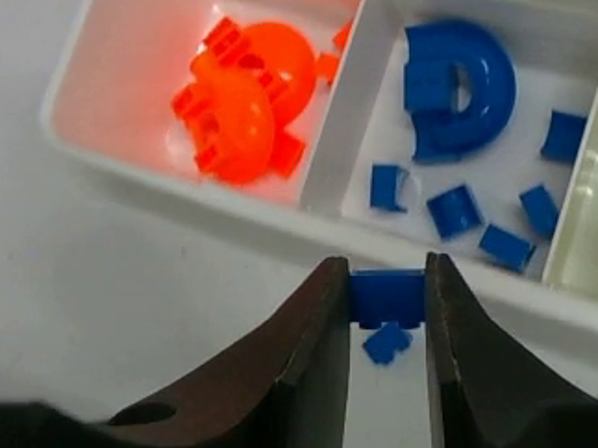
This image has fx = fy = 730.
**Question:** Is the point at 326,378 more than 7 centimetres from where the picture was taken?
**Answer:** Yes.

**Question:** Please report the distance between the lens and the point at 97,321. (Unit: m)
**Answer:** 0.33 metres.

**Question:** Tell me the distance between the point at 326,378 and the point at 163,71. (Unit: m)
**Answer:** 0.23 metres.

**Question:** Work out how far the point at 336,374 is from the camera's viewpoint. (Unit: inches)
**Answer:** 4 inches.

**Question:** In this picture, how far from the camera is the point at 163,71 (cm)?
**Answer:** 31 centimetres.

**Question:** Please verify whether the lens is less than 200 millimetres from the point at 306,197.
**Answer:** No.

